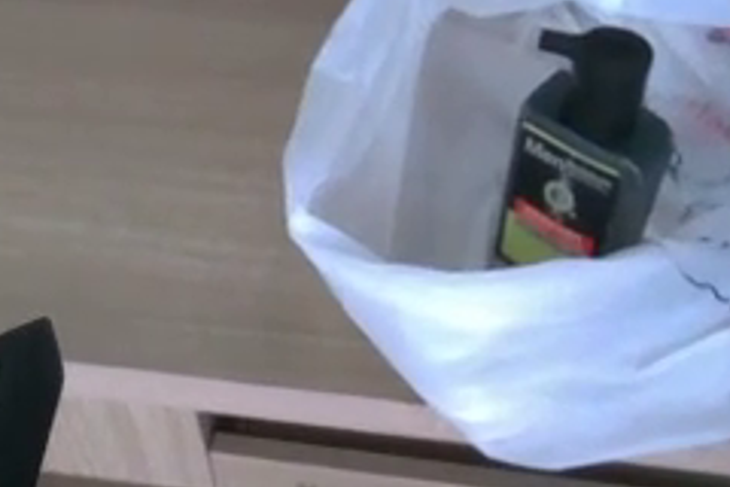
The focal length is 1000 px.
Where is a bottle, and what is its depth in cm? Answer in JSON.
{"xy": [591, 168], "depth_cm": 42.7}
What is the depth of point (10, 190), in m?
0.536
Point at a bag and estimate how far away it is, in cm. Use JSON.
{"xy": [591, 360], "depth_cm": 40.1}
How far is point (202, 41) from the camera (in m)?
0.609
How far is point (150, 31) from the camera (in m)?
0.612
